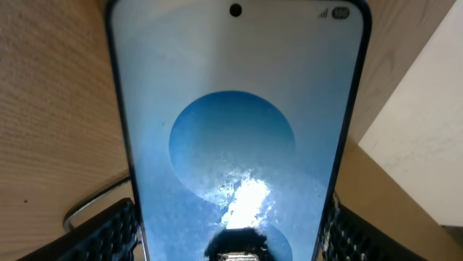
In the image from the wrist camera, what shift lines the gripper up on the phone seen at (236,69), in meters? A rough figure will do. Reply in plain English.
The offset is 0.00 metres right and 0.06 metres up.
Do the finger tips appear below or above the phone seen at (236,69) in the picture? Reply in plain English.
In the picture, the finger tips are below the phone seen at (236,69).
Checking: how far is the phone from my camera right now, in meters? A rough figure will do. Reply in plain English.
0.07 metres from the camera.
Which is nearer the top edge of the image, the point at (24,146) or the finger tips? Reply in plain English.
The point at (24,146) is closer to the top edge than the finger tips.
